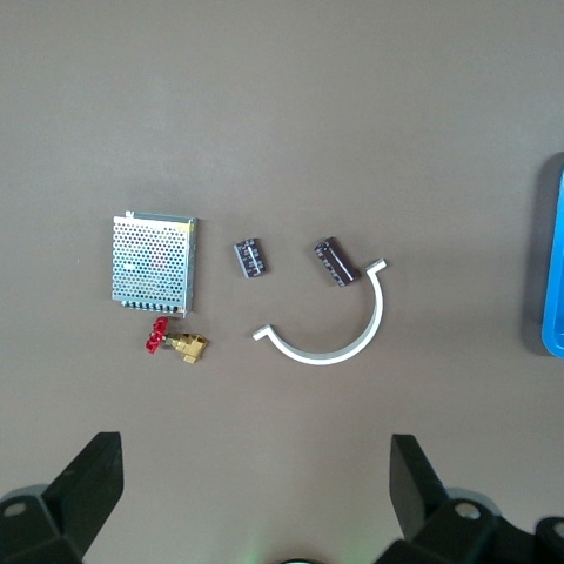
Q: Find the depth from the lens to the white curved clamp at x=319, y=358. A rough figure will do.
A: ~62 centimetres
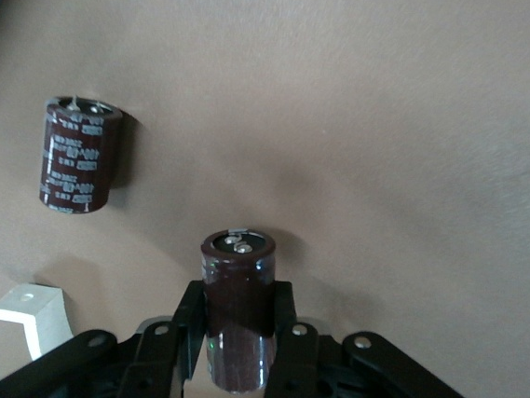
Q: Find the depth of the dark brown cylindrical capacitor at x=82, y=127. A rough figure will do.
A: ~15 centimetres
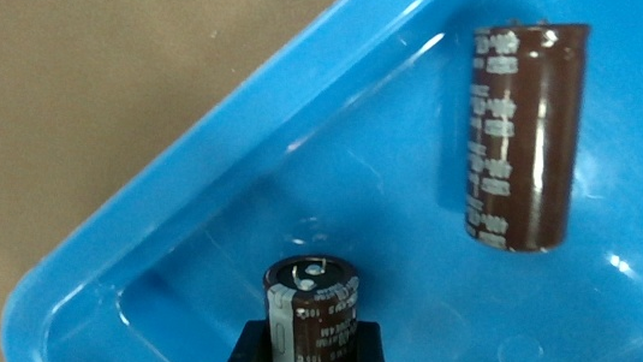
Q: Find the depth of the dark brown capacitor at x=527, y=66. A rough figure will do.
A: ~12 centimetres
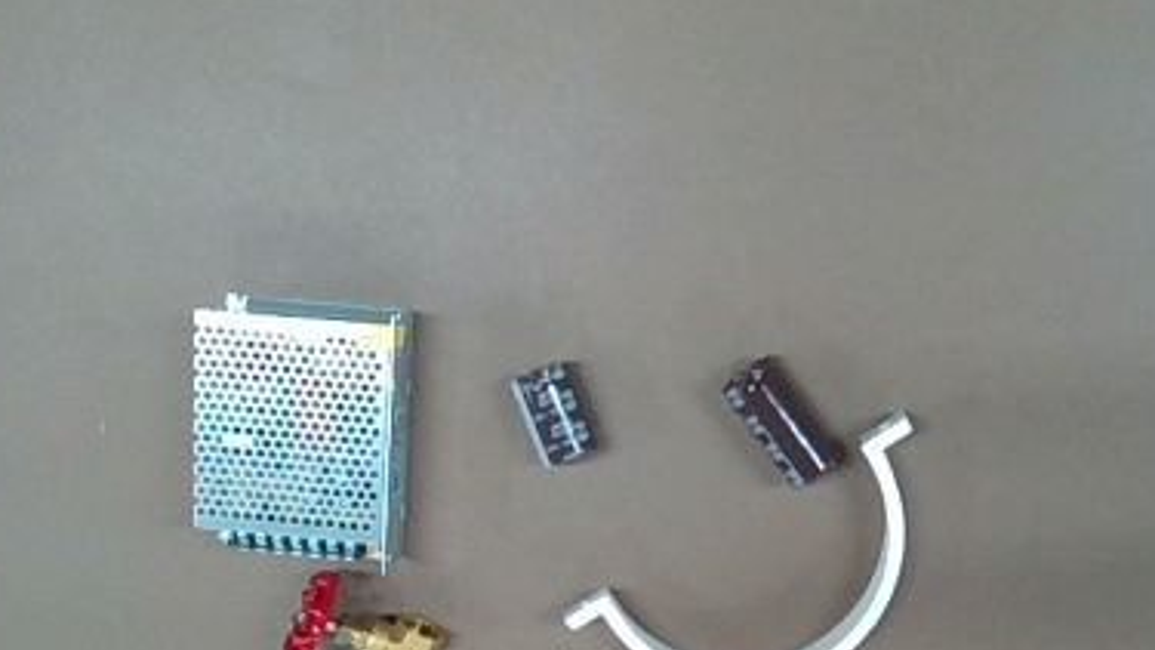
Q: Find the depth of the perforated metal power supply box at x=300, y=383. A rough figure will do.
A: ~58 centimetres
